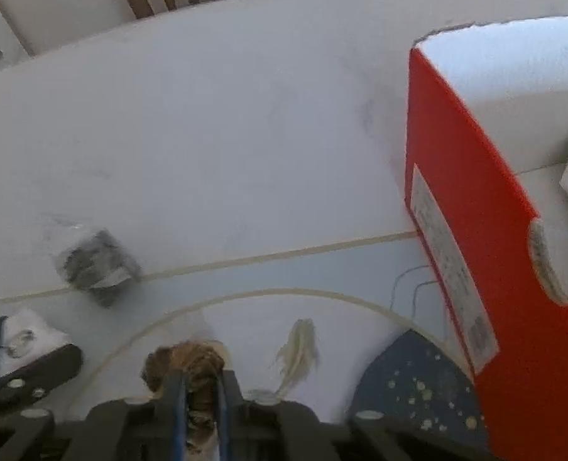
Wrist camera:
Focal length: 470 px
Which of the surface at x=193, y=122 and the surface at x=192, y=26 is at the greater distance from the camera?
the surface at x=192, y=26
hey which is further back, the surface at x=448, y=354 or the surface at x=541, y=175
the surface at x=541, y=175
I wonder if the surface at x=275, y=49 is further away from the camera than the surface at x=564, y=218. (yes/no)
yes
